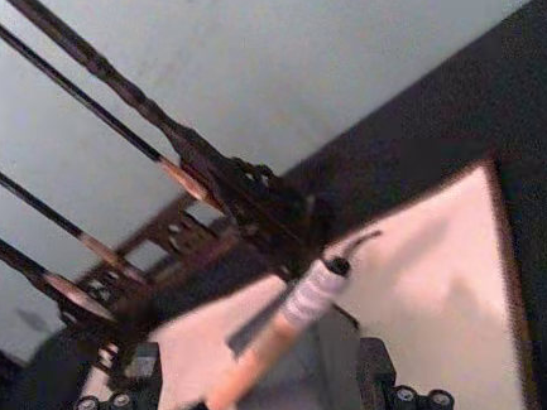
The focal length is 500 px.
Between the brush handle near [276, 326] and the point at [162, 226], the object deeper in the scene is the point at [162, 226].
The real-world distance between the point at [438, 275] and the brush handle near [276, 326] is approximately 10.5 cm.
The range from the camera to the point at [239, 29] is 43.3 cm.
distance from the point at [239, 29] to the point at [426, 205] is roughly 23.2 cm
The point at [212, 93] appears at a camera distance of 48.4 cm.
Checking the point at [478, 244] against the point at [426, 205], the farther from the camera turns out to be the point at [426, 205].
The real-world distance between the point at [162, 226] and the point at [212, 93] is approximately 16.6 cm.
